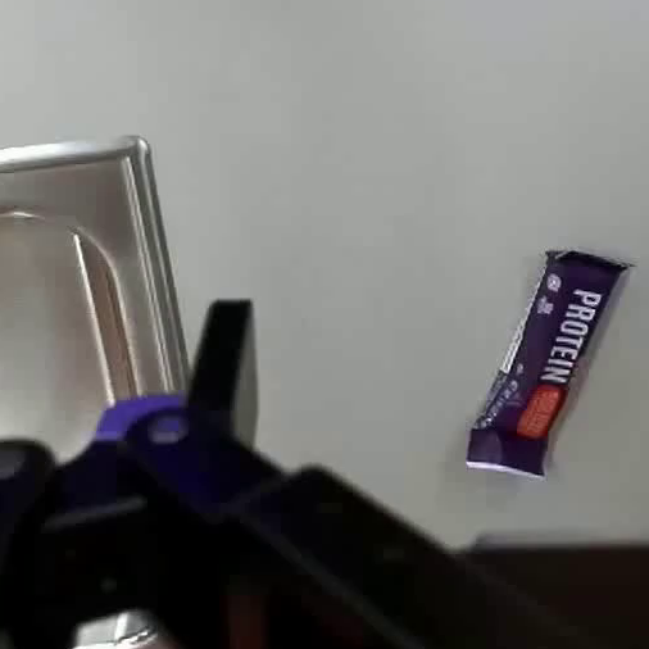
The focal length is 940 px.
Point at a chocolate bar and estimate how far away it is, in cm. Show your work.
Location: (553, 343)
Endpoints: (500, 470), (587, 254)
Apparent size = sqrt((587 - 500)**2 + (470 - 254)**2) = 233 px
Actual size ~ 13.6 cm
Depth = focal length * actual size / apparent size = 940 * 13.6 / 233 = 54.9 cm
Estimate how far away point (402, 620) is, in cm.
7.9
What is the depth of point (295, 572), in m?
0.086
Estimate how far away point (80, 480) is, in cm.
11.5
